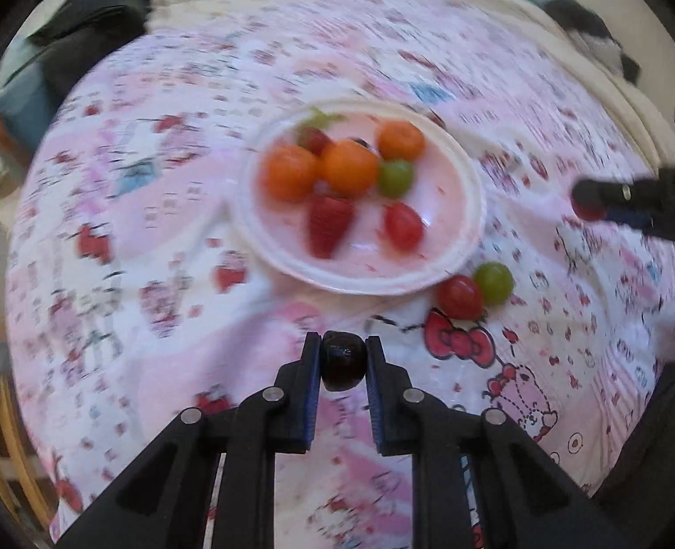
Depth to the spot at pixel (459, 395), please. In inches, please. The spot at pixel (459, 395) sits about 5.7 in away.
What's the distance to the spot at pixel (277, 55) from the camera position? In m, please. 0.282 m.
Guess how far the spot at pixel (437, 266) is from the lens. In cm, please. The camera is 16.7 cm from the spot at pixel (437, 266).
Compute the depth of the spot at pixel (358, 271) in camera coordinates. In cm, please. The depth is 17.7 cm.
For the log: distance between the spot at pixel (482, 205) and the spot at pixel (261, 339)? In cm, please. 18.6 cm or so.
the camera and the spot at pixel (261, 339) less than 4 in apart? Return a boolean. false
